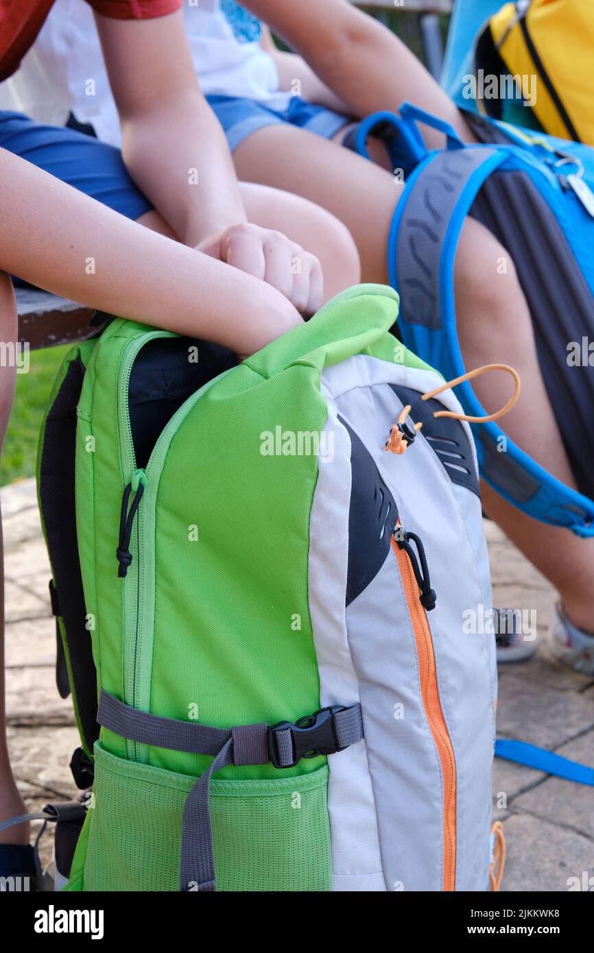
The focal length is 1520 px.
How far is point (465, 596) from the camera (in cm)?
118.1
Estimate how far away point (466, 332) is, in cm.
153.4
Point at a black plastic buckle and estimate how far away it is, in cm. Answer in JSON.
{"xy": [307, 736], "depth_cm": 108.5}
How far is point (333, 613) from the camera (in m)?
1.077
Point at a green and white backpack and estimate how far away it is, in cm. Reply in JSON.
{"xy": [273, 609], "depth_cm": 109.2}
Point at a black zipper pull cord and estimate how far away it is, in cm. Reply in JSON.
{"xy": [127, 528], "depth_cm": 108.4}
